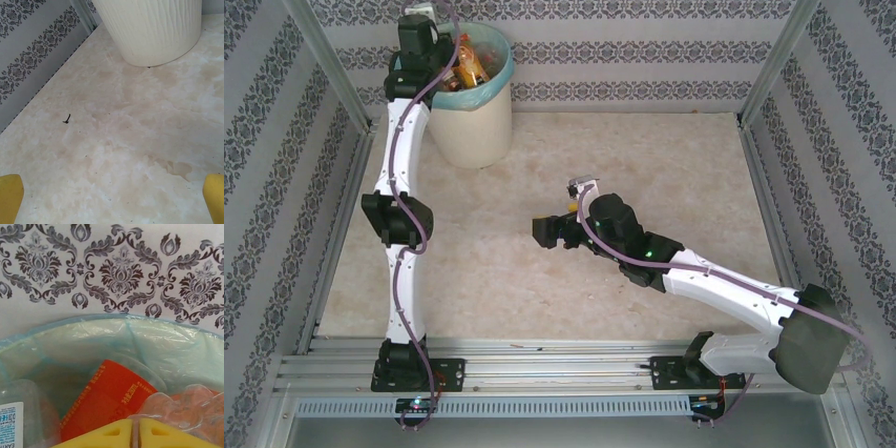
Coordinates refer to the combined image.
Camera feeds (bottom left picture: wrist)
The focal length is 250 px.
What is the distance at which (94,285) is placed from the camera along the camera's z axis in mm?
192

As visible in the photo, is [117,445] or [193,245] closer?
[117,445]

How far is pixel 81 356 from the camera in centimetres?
21.3

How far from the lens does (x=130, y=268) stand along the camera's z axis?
18.0 centimetres

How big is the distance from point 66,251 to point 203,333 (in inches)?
4.87

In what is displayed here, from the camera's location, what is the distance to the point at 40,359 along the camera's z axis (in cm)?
20.5

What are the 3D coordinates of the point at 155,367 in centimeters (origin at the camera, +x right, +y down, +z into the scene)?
(4.0, 2.9, 22.7)

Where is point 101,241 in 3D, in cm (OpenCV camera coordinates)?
(-0.7, -6.3, 16.9)

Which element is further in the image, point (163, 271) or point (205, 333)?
point (205, 333)

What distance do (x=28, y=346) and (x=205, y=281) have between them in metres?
0.142

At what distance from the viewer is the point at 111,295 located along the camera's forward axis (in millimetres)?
196

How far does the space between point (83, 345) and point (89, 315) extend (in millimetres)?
26

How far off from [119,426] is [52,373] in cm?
14.4

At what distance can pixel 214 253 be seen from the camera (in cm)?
16.5

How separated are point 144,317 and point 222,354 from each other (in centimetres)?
7.1

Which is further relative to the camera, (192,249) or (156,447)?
(192,249)

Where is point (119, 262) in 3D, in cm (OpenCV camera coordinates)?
(0.6, -5.2, 17.8)

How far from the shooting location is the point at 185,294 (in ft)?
0.618

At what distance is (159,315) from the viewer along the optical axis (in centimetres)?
20.5

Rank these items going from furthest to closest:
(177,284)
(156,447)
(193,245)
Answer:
1. (177,284)
2. (193,245)
3. (156,447)

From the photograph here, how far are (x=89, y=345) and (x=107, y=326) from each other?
23 millimetres

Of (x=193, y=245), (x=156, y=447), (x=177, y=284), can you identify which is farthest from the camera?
(x=177, y=284)

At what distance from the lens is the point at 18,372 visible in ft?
0.671
